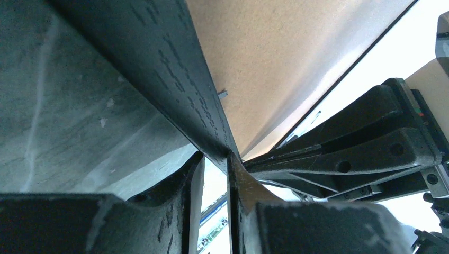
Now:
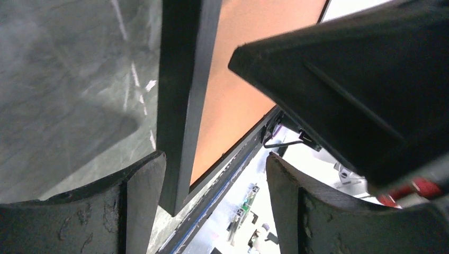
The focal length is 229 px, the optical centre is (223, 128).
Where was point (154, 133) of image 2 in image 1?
hidden
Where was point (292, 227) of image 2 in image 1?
on the gripper
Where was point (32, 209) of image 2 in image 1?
on the gripper
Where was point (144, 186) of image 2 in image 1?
on the gripper
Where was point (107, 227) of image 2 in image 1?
on the gripper
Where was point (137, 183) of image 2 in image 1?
on the gripper
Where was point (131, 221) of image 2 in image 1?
on the gripper
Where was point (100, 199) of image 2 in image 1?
on the gripper
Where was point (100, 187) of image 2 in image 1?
on the gripper
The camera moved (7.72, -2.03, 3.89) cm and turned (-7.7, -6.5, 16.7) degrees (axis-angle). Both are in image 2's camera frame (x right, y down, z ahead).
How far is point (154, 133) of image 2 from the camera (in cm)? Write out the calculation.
In image 1: hidden, so can't triangulate
Depth by eye ~ 17.6 cm
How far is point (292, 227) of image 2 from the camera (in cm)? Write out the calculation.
In image 1: it moves with the camera, so can't triangulate
Depth by eye ~ 9.1 cm
